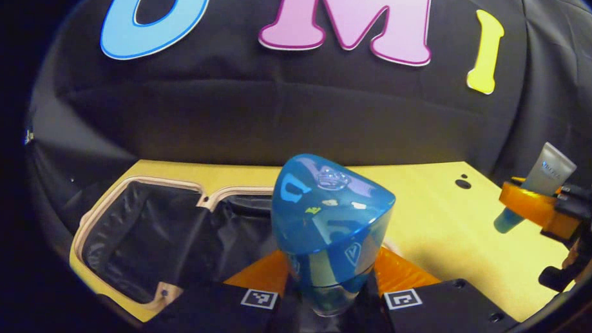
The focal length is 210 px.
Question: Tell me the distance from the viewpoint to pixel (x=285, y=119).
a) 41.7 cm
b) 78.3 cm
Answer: a

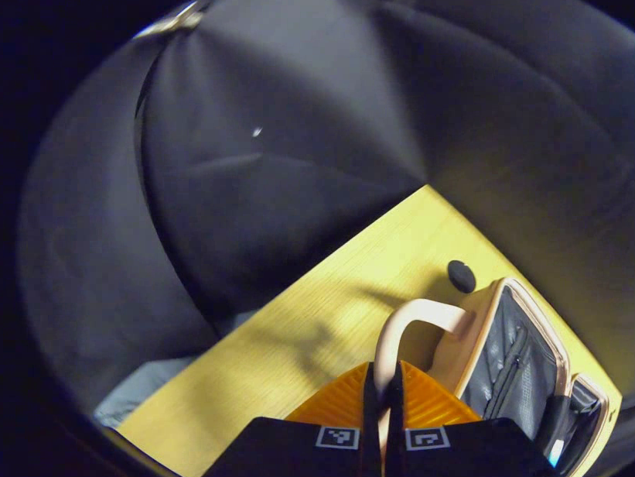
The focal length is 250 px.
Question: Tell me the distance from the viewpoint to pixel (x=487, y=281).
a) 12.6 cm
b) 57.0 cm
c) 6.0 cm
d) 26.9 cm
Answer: d

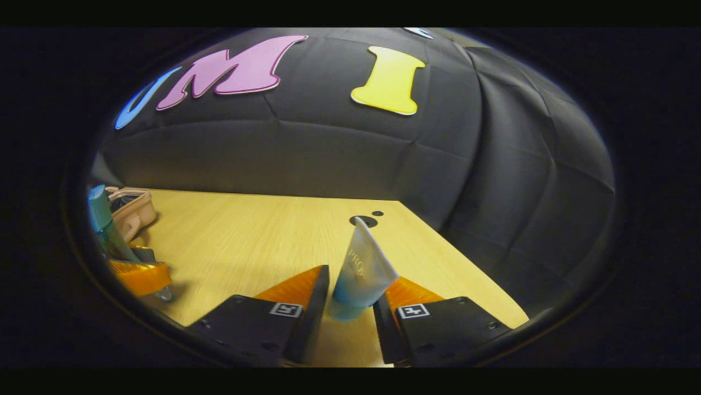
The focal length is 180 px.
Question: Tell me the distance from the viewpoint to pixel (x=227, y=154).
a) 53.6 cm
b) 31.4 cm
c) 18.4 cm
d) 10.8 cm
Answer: b

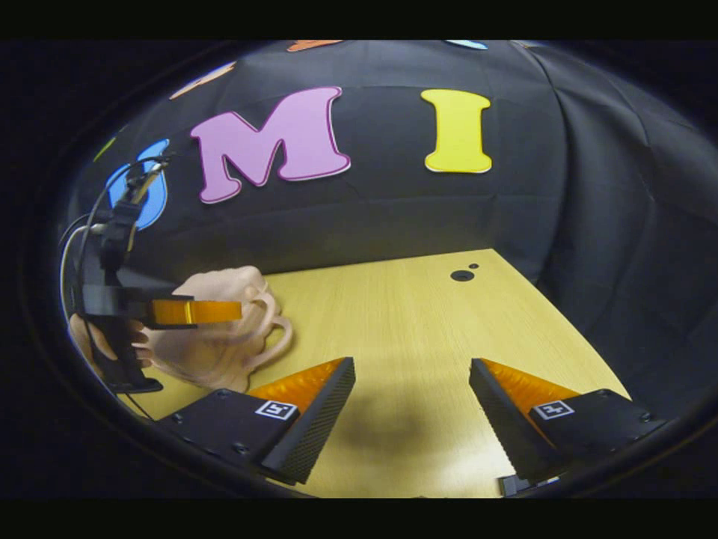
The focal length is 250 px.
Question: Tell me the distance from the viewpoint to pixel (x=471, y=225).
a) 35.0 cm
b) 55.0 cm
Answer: b

